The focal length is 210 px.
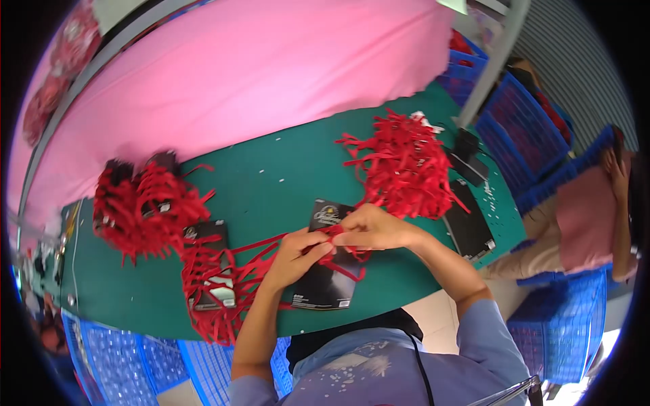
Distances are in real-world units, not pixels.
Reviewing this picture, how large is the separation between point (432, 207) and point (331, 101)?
0.37 m

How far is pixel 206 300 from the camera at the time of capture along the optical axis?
353mm

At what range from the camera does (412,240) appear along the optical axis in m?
0.29

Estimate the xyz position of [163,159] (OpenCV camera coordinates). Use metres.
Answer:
(-0.451, -0.122, 0.443)

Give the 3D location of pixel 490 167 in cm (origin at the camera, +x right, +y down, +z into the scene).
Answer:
(50.8, -11.0, 48.5)

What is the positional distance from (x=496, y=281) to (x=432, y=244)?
1199 mm

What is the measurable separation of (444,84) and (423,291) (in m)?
0.85

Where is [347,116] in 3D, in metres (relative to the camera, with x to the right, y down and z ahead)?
(0.064, -0.250, 0.566)

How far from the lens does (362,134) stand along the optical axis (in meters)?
0.55

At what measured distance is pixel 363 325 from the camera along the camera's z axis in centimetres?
45.8

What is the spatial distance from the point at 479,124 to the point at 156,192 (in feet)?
6.02

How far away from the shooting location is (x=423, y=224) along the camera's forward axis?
17.47 inches

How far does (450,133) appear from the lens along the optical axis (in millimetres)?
523

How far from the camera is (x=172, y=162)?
0.47 m

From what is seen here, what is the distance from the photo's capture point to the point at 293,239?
1.052ft

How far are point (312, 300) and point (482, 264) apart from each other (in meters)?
0.41

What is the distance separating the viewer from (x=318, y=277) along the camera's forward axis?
0.38 metres
